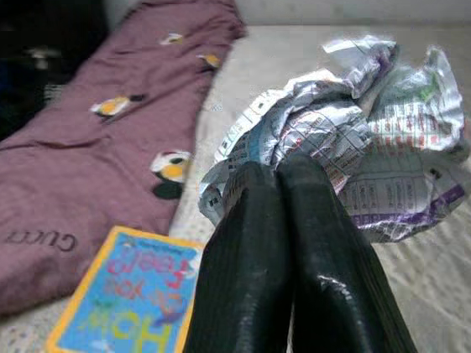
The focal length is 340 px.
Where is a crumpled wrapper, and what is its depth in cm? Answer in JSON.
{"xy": [362, 140], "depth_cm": 12.1}
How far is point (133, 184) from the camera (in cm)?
60.8
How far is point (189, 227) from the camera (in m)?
0.556
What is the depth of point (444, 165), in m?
0.121
